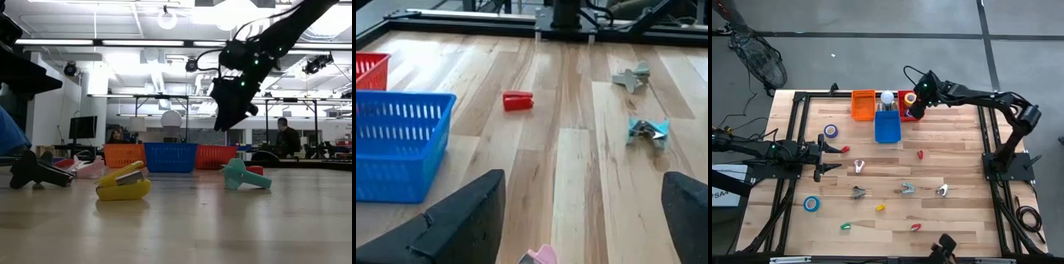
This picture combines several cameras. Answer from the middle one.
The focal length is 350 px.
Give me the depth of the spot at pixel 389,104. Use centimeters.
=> 37.2 cm.
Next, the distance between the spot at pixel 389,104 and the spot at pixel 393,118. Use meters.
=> 0.016 m.
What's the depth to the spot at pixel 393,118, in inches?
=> 14.9 in.
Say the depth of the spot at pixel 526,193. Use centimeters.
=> 32.7 cm.
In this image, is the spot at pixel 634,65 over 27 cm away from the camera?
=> Yes.
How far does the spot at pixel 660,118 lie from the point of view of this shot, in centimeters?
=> 45.0 cm.
